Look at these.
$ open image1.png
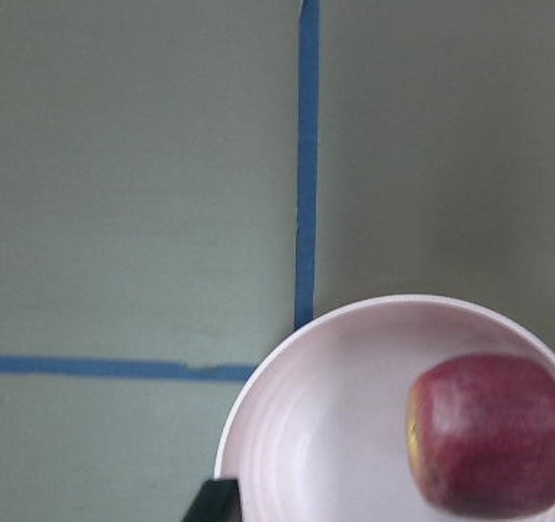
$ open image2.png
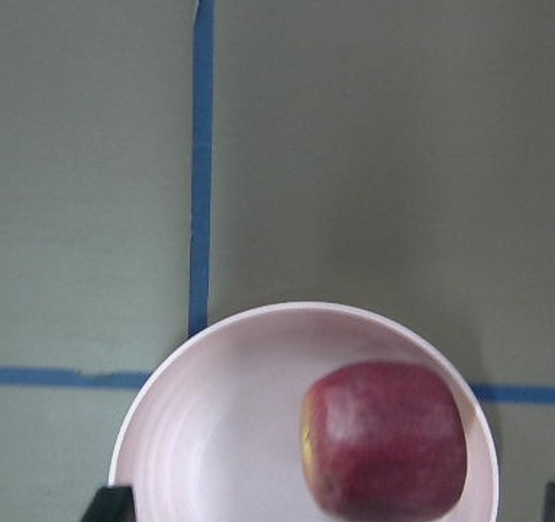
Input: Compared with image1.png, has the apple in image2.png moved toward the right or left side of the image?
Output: left
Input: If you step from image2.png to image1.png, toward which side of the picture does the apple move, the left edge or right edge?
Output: right edge
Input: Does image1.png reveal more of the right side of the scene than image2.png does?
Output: no
